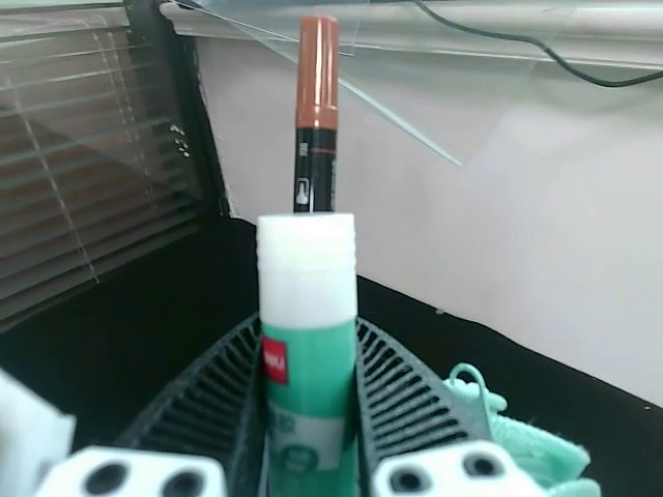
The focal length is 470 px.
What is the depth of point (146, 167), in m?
0.731
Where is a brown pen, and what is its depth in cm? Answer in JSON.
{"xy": [318, 30], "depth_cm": 10.3}
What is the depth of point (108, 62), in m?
0.651
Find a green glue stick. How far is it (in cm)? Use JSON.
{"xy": [307, 273], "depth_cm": 9.9}
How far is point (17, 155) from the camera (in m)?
0.601
